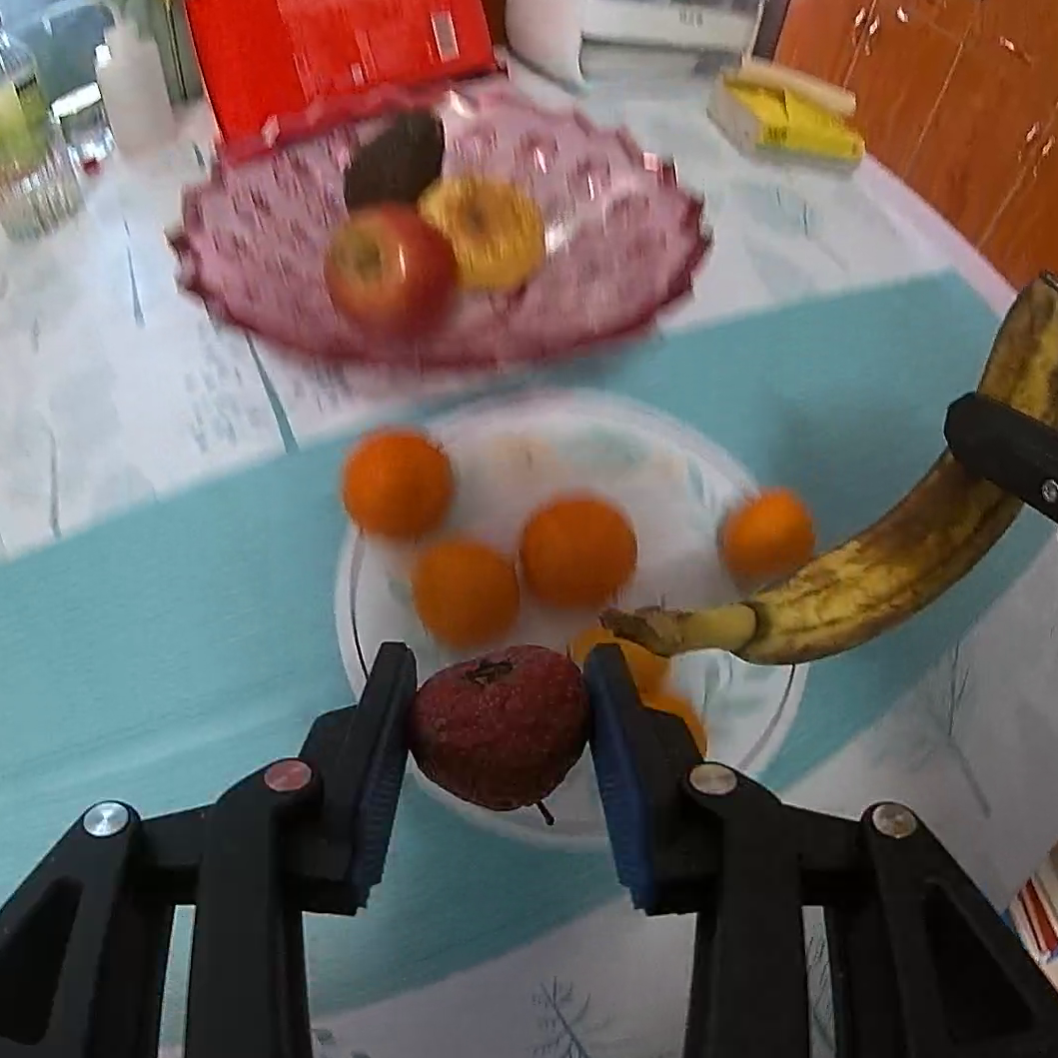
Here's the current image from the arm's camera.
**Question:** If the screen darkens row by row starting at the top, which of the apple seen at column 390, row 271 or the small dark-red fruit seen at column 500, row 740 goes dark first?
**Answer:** The apple

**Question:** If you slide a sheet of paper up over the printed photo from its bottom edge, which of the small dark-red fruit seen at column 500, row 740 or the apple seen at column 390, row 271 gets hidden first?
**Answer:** The small dark-red fruit

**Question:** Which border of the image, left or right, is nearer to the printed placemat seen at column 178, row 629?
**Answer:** Left

